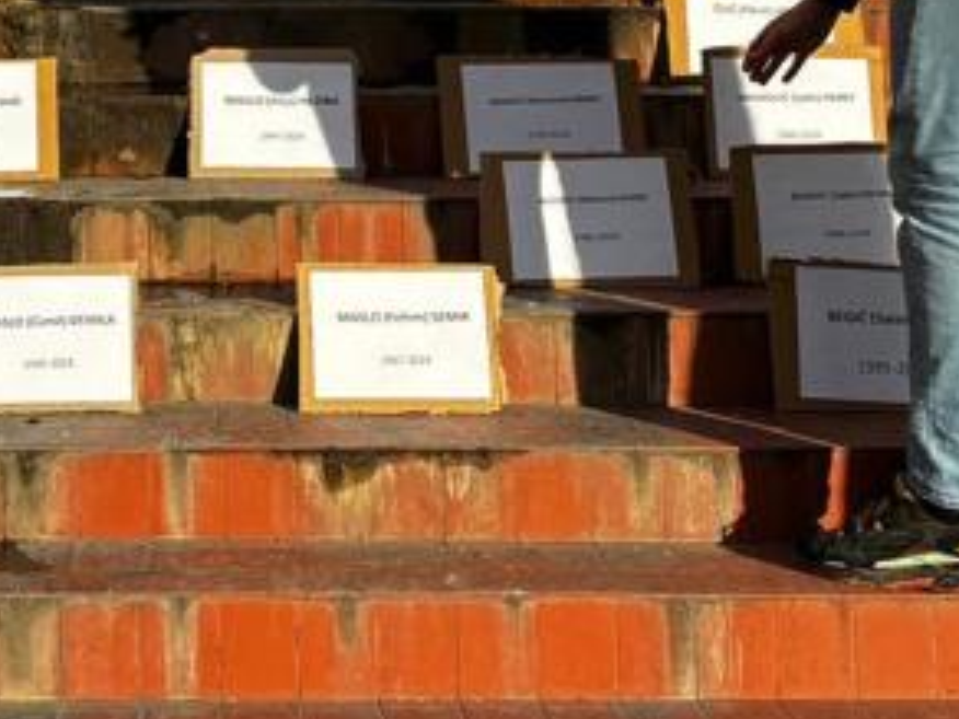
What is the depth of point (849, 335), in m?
4.723
